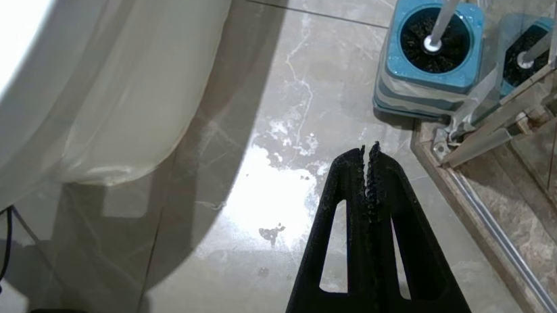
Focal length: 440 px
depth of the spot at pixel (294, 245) 24.4 inches.
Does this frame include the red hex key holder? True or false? False.
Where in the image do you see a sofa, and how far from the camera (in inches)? Not in view.
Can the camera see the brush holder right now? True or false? True.
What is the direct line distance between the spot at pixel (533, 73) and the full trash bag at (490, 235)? Not in view.
